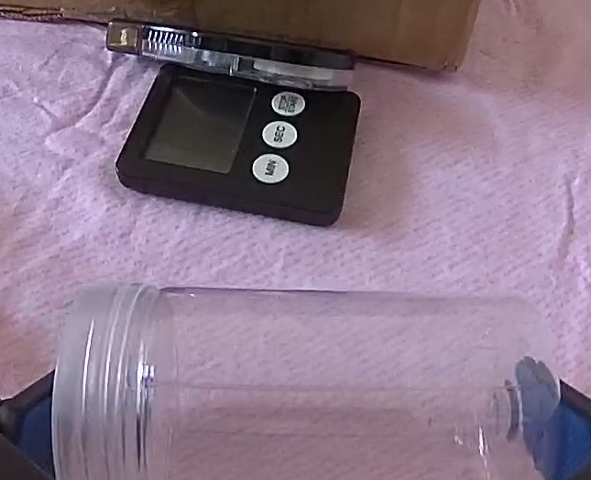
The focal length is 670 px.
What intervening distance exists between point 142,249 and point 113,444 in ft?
0.325

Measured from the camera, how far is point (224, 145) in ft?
0.685

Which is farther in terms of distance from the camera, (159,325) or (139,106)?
(139,106)

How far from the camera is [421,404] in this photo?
114mm

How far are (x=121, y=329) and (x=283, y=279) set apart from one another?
0.088 m

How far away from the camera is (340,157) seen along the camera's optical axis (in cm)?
20.9

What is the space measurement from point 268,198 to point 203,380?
0.320 feet

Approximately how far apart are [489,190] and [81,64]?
0.151m

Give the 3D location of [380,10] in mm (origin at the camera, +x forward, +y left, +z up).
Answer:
(220, -29, 77)

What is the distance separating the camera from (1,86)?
22.7 centimetres

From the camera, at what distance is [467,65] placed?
25.1 centimetres

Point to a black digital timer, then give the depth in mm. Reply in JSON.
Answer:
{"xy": [241, 149], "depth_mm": 208}

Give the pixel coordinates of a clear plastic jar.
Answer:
(304, 385)

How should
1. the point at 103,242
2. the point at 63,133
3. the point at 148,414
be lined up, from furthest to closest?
the point at 63,133 → the point at 103,242 → the point at 148,414

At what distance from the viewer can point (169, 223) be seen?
0.200 metres

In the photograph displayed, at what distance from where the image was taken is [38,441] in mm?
102

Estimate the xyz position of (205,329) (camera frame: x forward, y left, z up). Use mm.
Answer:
(113, 15, -15)

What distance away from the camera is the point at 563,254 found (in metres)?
0.203

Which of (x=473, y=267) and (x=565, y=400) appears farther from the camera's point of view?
(x=473, y=267)
